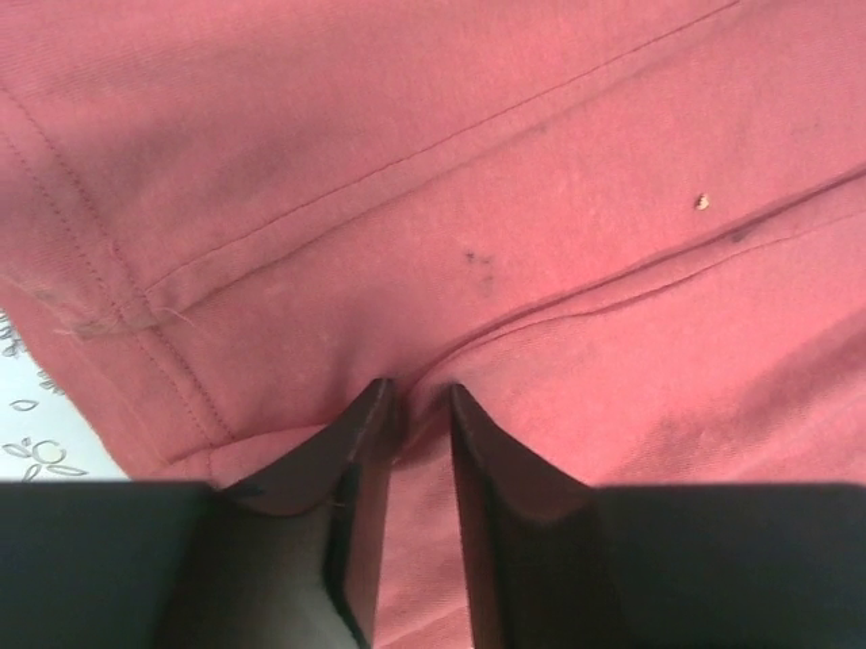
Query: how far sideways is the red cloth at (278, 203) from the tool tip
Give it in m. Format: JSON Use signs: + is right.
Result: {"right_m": -0.034}
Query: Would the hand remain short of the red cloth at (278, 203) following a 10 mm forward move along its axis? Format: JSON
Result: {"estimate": true}
